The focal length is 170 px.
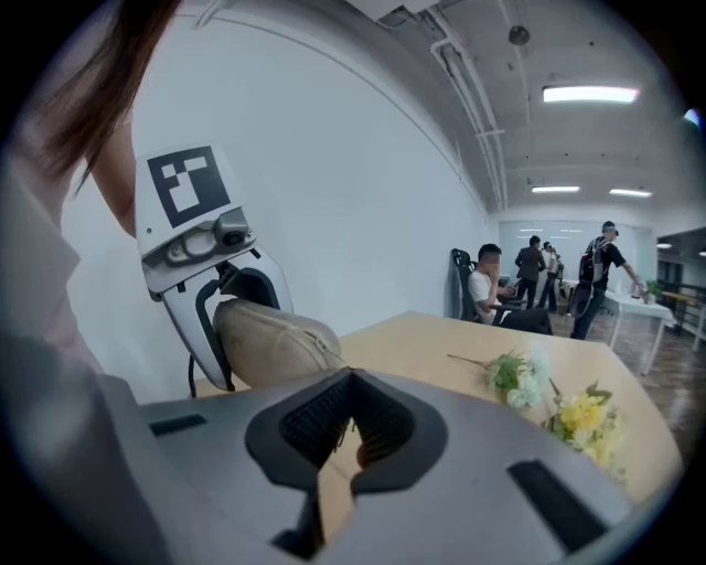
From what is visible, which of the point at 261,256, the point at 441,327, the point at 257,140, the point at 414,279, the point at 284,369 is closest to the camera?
the point at 284,369

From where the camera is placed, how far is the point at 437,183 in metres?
1.21

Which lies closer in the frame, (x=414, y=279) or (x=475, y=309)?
(x=414, y=279)

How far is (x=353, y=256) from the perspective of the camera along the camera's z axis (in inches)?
26.20

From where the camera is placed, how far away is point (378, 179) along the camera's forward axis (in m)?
0.74

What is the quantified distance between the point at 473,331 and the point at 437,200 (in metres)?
1.10

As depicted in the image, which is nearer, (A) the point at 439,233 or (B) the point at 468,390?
(B) the point at 468,390

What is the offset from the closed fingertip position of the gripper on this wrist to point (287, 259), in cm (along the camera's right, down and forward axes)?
(-20.1, -13.0, 38.4)

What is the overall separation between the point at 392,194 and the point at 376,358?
0.79 metres

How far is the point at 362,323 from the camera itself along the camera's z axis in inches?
28.30

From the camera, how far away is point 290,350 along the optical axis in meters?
0.10

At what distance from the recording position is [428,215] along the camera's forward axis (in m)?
1.10

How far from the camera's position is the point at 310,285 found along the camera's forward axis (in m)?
0.55

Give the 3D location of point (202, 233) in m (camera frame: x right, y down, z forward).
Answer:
(-0.119, -0.040, 0.100)

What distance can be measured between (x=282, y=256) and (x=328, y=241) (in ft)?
0.57

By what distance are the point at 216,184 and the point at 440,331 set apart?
2.489ft

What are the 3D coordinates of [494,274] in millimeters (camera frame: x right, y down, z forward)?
(1278, -97, 1259)

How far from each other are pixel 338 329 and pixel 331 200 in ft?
1.61

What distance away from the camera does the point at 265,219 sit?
435mm

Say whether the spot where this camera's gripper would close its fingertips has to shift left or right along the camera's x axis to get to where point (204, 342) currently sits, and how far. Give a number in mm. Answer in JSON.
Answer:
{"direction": "left", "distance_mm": 107}

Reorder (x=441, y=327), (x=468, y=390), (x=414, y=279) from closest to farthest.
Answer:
(x=468, y=390) < (x=441, y=327) < (x=414, y=279)

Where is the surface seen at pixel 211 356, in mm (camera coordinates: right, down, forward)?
(-109, 55, 97)

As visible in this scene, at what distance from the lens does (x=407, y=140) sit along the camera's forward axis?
0.91 meters

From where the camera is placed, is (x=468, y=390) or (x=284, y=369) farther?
(x=468, y=390)

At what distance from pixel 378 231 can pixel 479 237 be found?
2758 mm

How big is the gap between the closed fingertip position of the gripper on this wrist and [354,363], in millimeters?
379

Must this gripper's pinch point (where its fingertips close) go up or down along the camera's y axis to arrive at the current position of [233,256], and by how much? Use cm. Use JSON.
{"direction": "up", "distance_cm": 7.9}
